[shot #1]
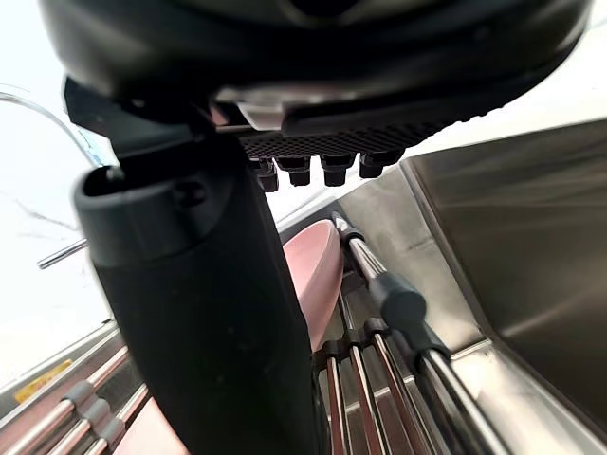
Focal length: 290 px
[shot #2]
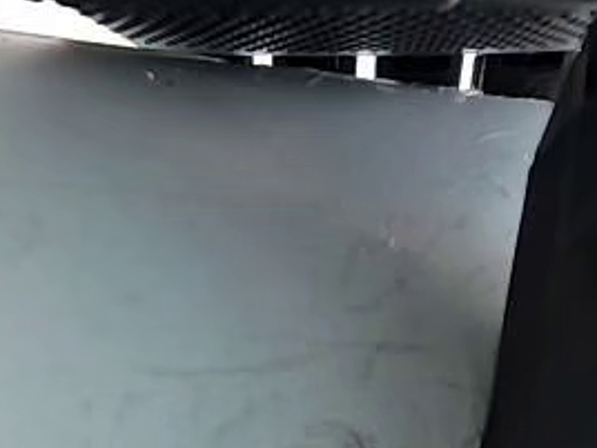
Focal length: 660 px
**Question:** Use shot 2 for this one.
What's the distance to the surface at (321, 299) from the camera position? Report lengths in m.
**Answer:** about 0.066 meters

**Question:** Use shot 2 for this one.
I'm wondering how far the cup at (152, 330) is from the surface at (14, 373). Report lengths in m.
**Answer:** about 0.013 meters

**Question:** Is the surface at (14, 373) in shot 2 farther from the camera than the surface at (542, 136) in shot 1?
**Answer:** no

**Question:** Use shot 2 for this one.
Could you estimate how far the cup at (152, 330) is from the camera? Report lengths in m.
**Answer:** about 0.064 meters

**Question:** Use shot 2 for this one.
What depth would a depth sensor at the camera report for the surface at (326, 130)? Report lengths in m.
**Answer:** about 0.073 meters

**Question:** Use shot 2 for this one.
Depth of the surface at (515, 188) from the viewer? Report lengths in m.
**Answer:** about 0.072 meters

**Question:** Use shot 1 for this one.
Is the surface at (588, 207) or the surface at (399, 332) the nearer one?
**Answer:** the surface at (399, 332)

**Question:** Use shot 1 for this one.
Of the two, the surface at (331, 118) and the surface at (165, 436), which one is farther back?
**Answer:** the surface at (165, 436)

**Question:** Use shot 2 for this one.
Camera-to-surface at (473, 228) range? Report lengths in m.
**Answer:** about 0.070 meters

